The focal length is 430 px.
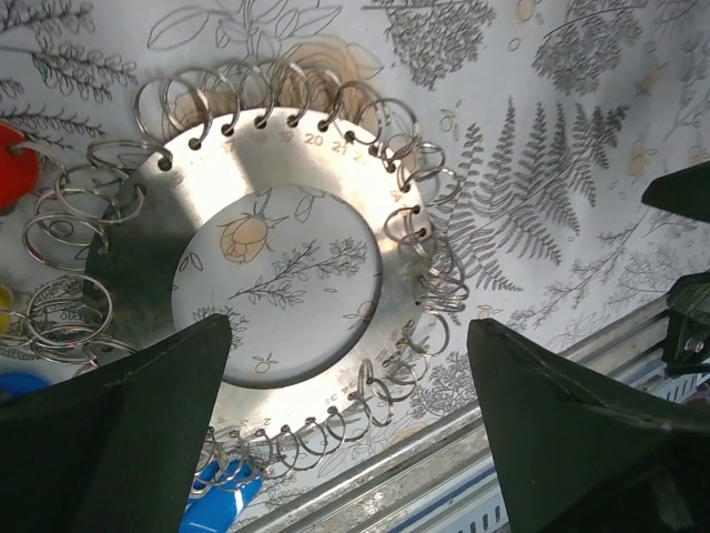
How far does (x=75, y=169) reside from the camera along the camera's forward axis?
0.129 metres

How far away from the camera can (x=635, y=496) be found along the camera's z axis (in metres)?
0.063

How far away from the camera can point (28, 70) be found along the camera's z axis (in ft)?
0.386

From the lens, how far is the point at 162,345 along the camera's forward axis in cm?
11.1

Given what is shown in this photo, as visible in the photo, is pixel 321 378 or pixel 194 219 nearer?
pixel 194 219

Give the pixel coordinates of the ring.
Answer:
(345, 438)

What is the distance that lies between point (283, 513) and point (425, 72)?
0.218 metres

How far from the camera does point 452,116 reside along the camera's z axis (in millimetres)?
181

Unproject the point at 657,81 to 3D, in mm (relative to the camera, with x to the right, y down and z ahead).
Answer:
(160, -102, 228)

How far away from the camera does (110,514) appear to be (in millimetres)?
79

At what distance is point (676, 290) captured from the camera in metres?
0.151

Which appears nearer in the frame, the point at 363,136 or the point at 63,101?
the point at 63,101

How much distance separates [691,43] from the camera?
229 millimetres

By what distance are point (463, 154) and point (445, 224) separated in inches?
1.26

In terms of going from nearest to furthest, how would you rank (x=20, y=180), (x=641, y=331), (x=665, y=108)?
1. (x=20, y=180)
2. (x=665, y=108)
3. (x=641, y=331)

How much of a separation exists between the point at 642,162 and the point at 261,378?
0.791 feet

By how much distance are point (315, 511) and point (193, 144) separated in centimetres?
19.3

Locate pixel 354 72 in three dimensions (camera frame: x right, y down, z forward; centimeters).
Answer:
(-0.1, -7.3, 15.7)
